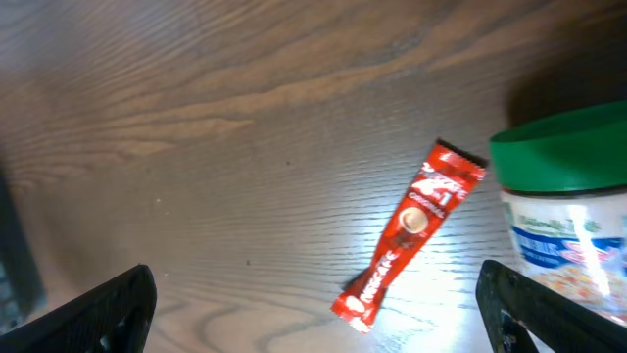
1. How much does the wrist need to advance for the fingertips to be even with the red sachet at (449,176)? I need it in m. Answer in a sentence.
Ignoring sideways offset, the red sachet is ahead of the fingertips along the approach axis by 0.107 m.
2. from the fingertips, is the green-lidded jar under 0.047 m away
Nope.
3. Lateral shift needed to align the end effector with the red sachet? I need it in m. Answer in a sentence.
The left-right offset of the red sachet with respect to the end effector is 0.085 m to the right.
